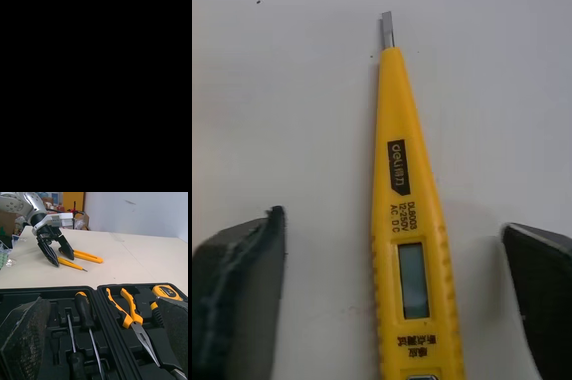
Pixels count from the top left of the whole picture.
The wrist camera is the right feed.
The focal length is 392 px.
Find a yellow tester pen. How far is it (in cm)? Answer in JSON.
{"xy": [409, 270], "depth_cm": 9.1}
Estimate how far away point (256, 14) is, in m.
0.124
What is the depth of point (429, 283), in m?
0.090
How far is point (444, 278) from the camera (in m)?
0.090
